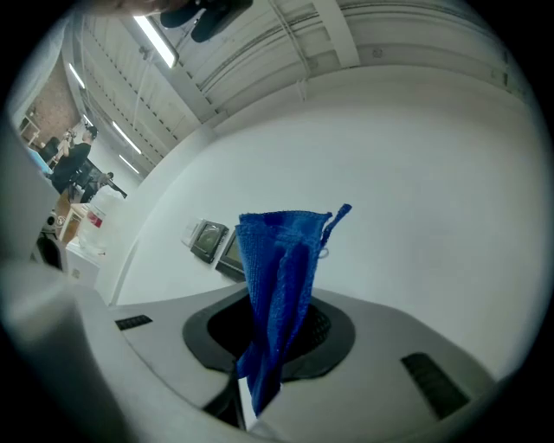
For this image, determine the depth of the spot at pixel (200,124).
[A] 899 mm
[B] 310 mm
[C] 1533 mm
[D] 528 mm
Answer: [C] 1533 mm
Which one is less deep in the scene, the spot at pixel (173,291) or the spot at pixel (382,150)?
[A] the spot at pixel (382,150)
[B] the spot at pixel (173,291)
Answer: [A] the spot at pixel (382,150)
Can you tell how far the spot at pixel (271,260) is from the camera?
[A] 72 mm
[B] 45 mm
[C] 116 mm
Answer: [A] 72 mm
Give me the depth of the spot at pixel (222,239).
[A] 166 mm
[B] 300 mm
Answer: [B] 300 mm
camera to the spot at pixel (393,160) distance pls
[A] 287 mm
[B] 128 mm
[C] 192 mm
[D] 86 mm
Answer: [C] 192 mm
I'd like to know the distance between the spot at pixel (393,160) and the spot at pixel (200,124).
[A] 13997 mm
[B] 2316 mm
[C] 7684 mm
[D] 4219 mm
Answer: [B] 2316 mm
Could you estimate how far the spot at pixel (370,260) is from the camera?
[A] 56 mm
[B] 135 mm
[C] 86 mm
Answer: [B] 135 mm
